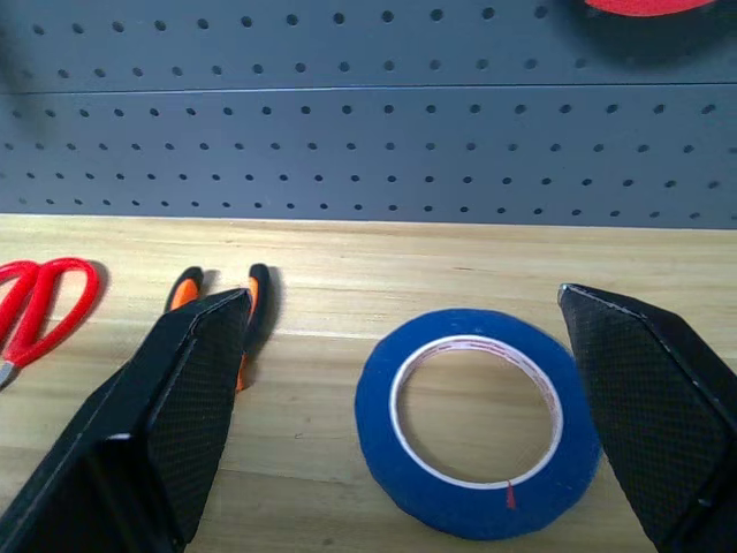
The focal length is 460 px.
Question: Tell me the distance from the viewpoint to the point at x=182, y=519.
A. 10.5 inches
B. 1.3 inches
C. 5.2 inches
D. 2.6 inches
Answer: D

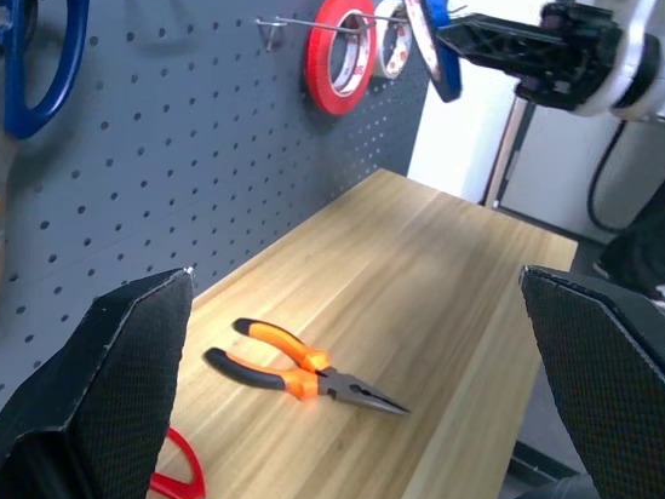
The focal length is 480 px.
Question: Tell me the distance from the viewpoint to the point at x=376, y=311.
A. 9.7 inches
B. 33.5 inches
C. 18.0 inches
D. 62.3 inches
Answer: C

